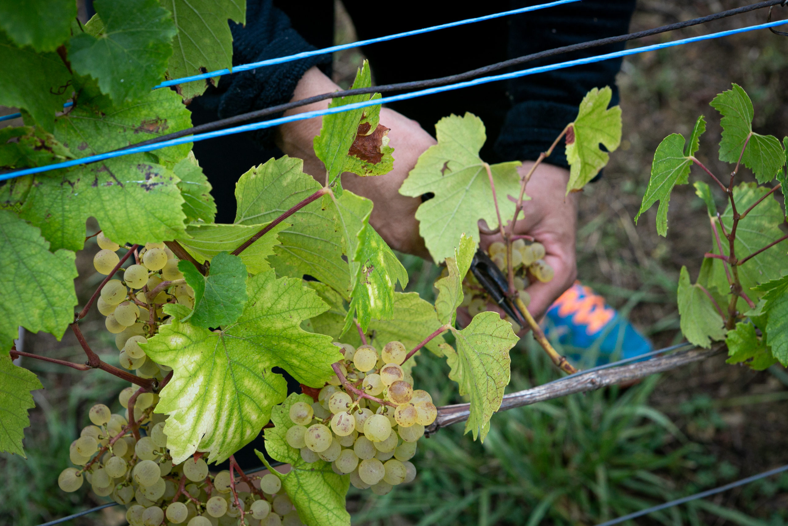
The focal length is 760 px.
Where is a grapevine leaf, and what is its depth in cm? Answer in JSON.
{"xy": [239, 367], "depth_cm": 55.1}
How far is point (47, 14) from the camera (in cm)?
42.8
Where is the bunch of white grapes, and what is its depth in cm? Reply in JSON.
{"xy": [366, 420], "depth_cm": 55.9}
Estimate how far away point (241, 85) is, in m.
0.76
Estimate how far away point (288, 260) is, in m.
0.62
